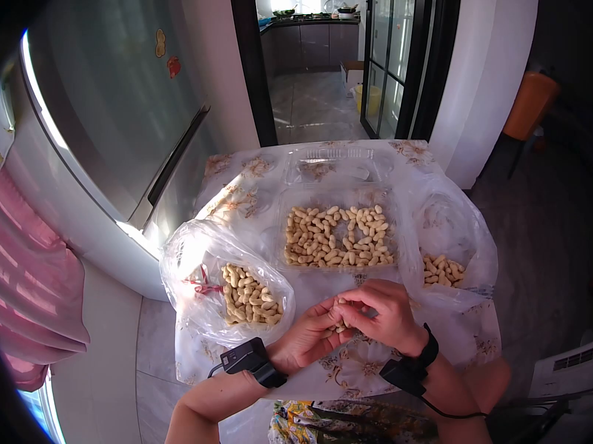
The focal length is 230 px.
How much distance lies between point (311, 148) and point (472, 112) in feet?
2.35

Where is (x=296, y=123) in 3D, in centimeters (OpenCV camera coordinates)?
(-0.8, -77.7, 166.7)

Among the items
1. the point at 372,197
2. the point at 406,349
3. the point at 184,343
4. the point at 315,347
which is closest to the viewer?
the point at 406,349

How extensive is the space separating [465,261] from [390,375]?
0.27 m

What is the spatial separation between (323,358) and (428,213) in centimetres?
35.6

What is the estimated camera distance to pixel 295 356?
27.2 centimetres

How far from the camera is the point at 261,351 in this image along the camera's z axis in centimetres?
26.0

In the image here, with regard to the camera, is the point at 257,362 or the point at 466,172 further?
the point at 466,172

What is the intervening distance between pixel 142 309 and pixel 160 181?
0.90 m

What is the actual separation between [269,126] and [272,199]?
1.661 feet

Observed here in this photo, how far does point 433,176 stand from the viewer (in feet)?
1.27

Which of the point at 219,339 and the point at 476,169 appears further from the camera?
the point at 476,169

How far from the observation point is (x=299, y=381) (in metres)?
0.30

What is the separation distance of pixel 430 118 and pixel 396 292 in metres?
0.93

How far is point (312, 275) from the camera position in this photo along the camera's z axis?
40.0 centimetres

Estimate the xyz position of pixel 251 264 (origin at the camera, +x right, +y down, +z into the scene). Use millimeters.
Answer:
(-67, 62, 330)

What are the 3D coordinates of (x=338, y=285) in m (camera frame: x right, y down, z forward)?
(0.073, 0.112, 0.383)

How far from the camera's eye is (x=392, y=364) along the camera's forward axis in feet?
0.79

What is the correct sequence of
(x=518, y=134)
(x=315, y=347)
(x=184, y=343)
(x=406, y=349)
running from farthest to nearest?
1. (x=518, y=134)
2. (x=184, y=343)
3. (x=315, y=347)
4. (x=406, y=349)

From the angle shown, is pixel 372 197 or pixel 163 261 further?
pixel 372 197

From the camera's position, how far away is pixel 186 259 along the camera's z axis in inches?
18.68

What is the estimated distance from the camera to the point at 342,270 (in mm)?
366

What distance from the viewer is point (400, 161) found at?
529mm
